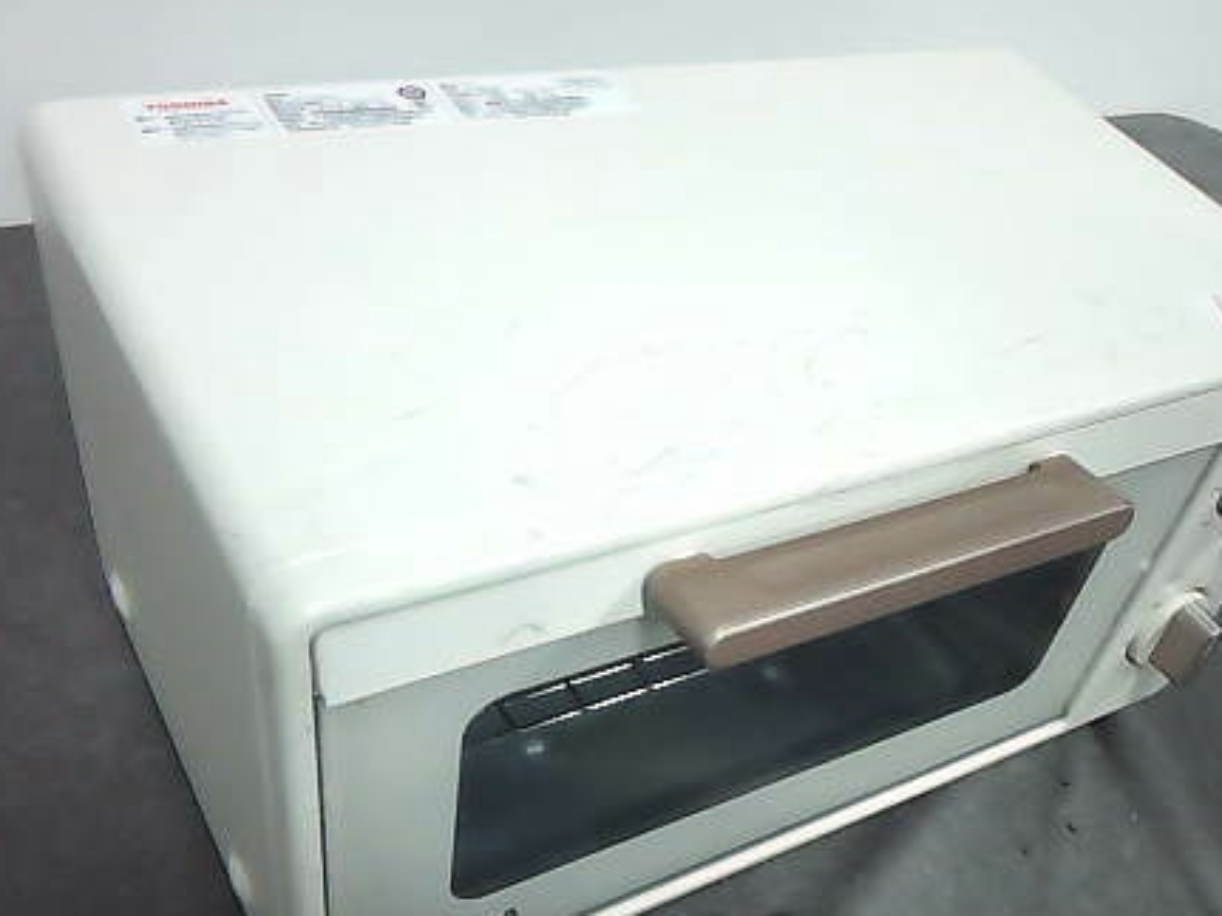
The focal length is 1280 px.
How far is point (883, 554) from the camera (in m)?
0.31
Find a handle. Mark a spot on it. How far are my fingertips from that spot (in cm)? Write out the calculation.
Where the fingertips would meet: pixel (751, 908), depth ≈ 13.3 cm
Handle: pixel (747, 605), depth ≈ 28.7 cm
Ahead = object depth − fingertip depth = 28.7 − 13.3 = 15.4 cm
Right of the fingertips ≈ -0.1 cm
Down from the fingertips ≈ -3.6 cm
Total distance = √(ahead² + right² + down²) = √(15.4² + (-0.1)² + (-3.6)²) = 15.8 cm
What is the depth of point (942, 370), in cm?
34.6
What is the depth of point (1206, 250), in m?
0.42
